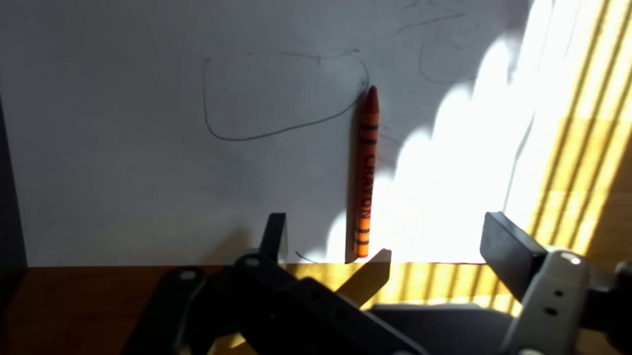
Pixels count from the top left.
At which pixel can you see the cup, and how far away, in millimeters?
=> Can't see any cup.
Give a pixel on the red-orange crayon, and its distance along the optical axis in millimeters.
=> (367, 177), 168 millimeters
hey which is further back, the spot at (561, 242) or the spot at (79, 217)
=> The spot at (561, 242).
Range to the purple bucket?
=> Not in this picture.
